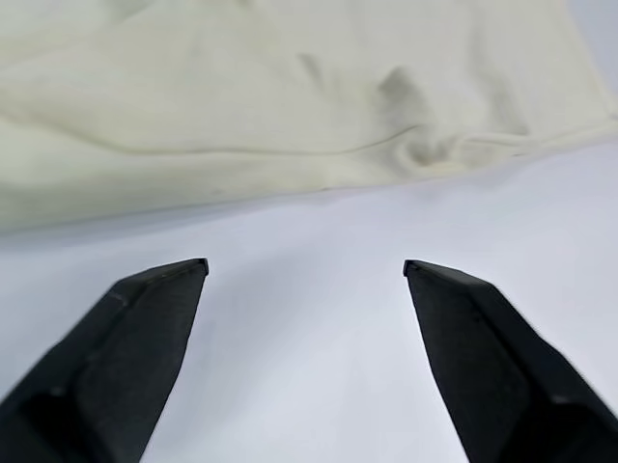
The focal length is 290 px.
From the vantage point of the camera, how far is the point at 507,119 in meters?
0.20

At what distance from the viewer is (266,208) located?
14.4cm

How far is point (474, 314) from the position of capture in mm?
62

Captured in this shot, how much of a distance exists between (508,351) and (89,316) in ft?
0.27

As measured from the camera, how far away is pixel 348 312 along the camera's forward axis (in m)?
0.14

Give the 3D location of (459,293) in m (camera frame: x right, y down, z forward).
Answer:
(0.035, 0.011, 0.068)

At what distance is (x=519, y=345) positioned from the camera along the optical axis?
0.178 feet

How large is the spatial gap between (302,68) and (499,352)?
0.17m

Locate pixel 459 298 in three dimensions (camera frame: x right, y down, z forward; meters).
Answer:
(0.035, 0.012, 0.068)

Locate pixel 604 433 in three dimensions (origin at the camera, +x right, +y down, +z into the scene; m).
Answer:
(0.047, 0.030, 0.045)

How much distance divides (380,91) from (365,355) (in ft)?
0.49

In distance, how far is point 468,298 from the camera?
0.06 metres

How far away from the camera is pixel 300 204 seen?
0.493 ft

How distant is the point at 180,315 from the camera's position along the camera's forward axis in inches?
3.29

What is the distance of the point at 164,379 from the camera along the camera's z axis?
0.248ft
